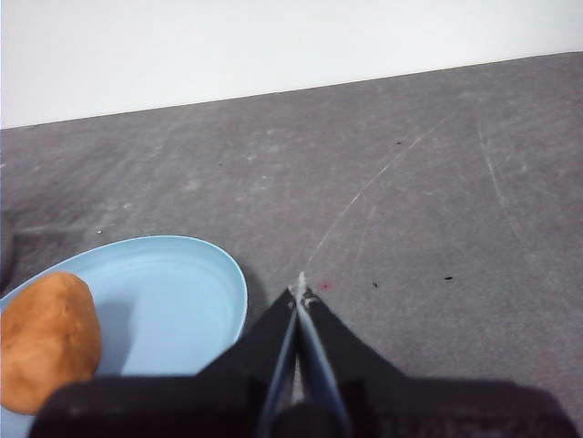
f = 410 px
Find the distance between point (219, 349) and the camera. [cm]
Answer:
~26.7 cm
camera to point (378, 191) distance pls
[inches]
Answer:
~16.3 in
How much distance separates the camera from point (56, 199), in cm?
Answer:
~50.6 cm
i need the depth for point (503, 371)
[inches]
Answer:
~9.2 in
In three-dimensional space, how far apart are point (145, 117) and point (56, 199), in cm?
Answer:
~28.6 cm
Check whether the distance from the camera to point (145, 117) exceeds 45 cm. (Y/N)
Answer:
Y
